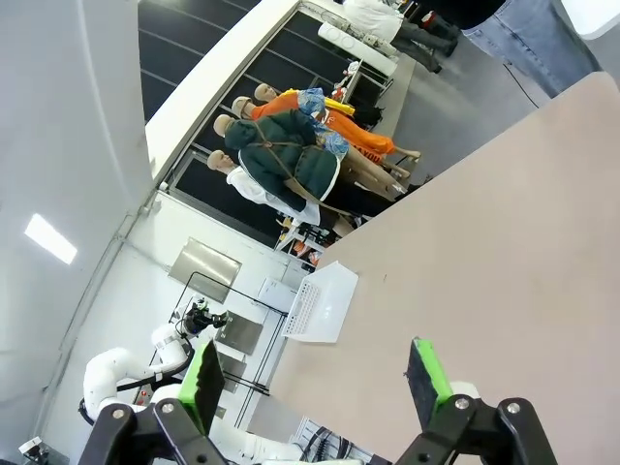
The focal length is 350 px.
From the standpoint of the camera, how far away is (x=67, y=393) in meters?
3.250

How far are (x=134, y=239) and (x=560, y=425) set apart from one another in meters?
4.580

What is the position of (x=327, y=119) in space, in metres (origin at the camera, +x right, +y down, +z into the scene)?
(0.130, -1.059, 2.817)

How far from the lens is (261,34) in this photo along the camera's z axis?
4665mm

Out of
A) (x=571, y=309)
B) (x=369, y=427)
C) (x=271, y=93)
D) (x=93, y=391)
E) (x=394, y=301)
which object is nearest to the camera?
(x=571, y=309)

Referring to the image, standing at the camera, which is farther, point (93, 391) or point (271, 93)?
point (271, 93)

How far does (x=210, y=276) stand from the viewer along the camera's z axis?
167.35 inches

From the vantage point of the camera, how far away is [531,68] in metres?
0.726

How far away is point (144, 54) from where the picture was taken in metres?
4.100

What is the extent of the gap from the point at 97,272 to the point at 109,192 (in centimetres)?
123.9

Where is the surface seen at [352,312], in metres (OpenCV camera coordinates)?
(0.099, 0.165, 0.859)

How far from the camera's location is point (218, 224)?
4.496 meters

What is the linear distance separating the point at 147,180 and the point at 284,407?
9.806 feet

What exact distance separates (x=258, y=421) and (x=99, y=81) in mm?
3704

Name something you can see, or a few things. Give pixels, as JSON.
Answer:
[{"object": "basket", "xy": [322, 303]}]

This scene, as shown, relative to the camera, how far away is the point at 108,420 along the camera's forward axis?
7.9 cm

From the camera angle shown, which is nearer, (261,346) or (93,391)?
(93,391)

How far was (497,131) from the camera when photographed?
203.6 cm
